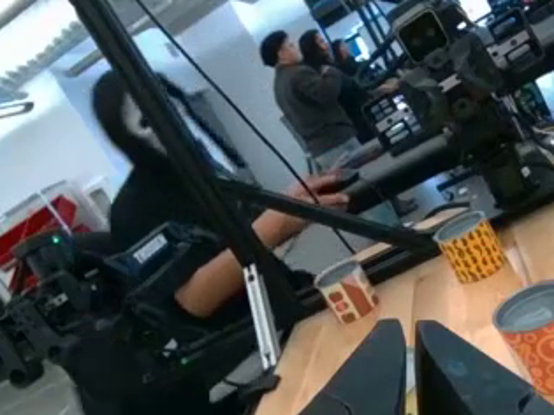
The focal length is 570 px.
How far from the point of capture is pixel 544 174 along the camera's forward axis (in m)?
0.705

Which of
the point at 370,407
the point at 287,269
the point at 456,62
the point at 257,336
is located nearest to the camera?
the point at 370,407

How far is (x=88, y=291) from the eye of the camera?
80.5 centimetres

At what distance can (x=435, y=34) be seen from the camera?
56.9 centimetres

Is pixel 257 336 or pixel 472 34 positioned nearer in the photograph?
pixel 472 34

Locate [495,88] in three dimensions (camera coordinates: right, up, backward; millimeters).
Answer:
(206, 112, -520)

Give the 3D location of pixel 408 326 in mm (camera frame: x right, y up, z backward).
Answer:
(145, -130, -605)

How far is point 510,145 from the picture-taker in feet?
2.288

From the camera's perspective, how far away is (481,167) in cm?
71.8

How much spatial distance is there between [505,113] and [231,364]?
20.51 inches

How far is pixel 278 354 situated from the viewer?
0.759 metres

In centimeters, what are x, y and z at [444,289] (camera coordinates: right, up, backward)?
(19.7, -9.6, -64.7)

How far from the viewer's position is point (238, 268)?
0.871m

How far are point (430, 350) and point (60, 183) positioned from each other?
5.043 meters

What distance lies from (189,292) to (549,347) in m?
0.630

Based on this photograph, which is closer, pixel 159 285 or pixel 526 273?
pixel 526 273

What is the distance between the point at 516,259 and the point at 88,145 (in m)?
4.645

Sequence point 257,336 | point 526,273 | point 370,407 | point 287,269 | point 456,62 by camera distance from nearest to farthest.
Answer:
point 370,407 < point 456,62 < point 526,273 < point 257,336 < point 287,269

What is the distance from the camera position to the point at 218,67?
442.7cm

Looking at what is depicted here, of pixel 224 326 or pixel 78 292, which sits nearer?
pixel 78 292

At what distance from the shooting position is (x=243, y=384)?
0.779 meters
